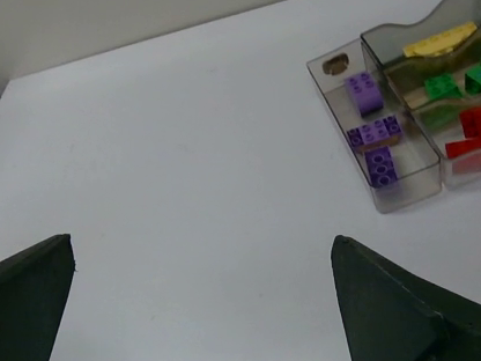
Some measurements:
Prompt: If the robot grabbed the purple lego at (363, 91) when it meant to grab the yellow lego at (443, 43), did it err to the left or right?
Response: Left

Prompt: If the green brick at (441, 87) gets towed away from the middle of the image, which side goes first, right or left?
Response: Right

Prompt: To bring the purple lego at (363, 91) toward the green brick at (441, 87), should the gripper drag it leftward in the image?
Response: No

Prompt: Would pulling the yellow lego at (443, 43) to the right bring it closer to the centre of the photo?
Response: No

